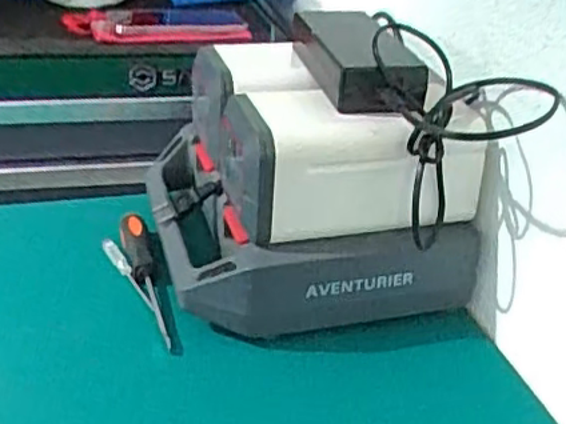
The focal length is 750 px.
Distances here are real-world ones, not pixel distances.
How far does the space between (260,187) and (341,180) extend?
0.197 ft

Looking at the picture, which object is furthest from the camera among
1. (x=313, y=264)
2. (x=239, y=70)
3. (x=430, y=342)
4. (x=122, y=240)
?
(x=239, y=70)

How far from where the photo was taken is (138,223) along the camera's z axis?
0.697 metres

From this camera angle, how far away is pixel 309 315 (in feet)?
1.924

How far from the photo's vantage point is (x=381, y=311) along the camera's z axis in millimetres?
604

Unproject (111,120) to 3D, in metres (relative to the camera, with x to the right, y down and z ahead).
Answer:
(-0.188, -0.100, 0.834)

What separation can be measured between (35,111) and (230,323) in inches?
14.06

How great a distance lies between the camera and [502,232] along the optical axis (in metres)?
0.592

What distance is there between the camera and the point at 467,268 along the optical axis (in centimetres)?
61.1

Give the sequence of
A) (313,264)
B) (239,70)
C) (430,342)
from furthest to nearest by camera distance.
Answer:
(239,70) > (430,342) > (313,264)

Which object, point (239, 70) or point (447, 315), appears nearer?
point (447, 315)

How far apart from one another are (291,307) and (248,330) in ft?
0.135

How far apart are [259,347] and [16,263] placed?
270 millimetres

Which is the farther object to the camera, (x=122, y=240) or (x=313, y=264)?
(x=122, y=240)

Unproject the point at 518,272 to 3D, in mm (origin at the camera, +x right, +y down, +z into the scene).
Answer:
(186, 48, 590)

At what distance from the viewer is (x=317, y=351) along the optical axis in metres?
0.602

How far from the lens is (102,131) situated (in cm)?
83.9

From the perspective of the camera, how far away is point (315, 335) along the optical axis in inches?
23.58

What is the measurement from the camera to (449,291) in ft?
1.997

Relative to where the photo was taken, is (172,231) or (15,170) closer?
(172,231)

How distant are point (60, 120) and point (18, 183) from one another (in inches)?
3.36

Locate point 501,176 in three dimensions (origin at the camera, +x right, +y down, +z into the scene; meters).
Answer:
(0.171, -0.028, 0.586)

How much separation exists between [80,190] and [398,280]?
1.316 ft
